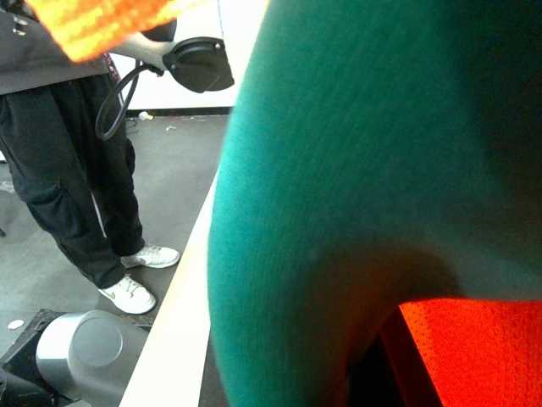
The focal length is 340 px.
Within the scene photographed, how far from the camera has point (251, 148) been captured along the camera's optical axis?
5.1 centimetres

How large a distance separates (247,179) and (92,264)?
111.6 cm

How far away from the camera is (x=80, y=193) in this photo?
0.92m

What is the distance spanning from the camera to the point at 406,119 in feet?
0.16

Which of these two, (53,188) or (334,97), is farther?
(53,188)

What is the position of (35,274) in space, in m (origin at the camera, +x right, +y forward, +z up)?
(-0.894, 1.283, -0.277)

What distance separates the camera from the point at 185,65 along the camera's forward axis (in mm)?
323

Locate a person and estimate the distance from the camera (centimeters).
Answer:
[69, 169], 86.7 centimeters

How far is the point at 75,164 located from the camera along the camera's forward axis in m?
0.89

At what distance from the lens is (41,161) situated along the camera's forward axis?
815mm

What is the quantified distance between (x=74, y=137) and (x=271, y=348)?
98.7cm

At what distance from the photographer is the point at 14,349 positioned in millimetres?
299

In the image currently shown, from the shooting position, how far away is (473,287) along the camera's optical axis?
0.224 ft

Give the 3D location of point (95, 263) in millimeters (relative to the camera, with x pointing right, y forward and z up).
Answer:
(-524, 1017, -184)

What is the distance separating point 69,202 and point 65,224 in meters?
0.07

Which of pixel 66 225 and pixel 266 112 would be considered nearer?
pixel 266 112

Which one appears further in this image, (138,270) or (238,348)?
(138,270)

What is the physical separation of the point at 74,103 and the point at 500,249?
96.9cm
